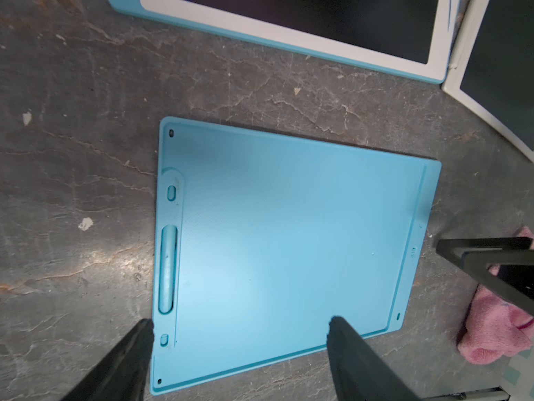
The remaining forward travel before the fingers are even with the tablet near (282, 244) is 3.9in.
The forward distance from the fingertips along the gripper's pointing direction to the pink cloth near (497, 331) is 5.8in.
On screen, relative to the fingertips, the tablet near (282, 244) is higher.
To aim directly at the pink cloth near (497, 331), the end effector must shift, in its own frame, down.
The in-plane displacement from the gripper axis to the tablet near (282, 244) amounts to 1.5in to the right and 1.2in down.
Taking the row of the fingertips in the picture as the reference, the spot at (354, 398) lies below it.
